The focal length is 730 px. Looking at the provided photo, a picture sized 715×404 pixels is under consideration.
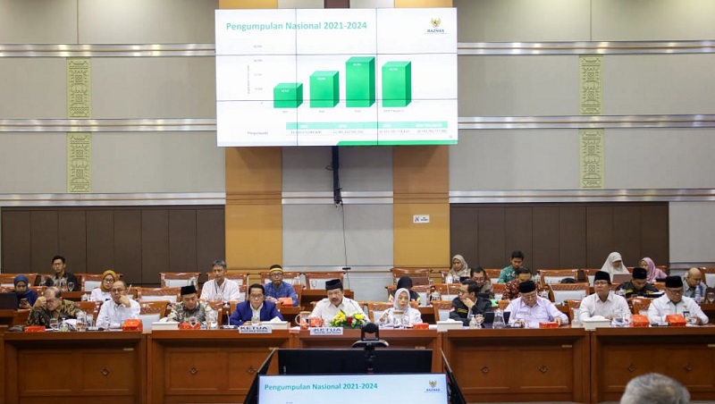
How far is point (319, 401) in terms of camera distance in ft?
10.2

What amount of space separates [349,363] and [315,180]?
34.1ft

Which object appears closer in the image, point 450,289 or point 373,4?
point 450,289

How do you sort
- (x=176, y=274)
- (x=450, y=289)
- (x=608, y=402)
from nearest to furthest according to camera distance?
(x=608, y=402), (x=450, y=289), (x=176, y=274)

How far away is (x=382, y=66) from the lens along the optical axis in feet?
42.0

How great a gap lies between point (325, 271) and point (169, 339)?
22.3 ft

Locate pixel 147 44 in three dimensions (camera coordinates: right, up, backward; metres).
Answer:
(-4.02, 3.03, -14.04)

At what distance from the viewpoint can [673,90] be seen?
14.1 metres

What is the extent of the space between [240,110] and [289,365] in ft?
31.2

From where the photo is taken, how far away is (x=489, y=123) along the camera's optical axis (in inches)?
557

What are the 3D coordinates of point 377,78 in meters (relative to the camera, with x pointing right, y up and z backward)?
(0.35, 2.17, -12.81)

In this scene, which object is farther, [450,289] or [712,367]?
[450,289]

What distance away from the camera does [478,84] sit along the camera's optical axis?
14.1 metres

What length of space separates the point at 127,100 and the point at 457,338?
30.2ft

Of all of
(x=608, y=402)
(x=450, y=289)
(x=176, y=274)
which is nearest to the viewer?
(x=608, y=402)

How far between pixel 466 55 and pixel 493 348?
7.97 m

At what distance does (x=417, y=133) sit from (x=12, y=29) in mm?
7988

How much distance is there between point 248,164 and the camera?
14031 mm

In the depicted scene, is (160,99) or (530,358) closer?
(530,358)

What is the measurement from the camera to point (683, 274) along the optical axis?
14078mm

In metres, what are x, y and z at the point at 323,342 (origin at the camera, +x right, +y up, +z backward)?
(-0.34, -1.42, -7.37)

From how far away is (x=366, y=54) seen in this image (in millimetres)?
12797

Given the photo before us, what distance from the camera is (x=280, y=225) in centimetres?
1404
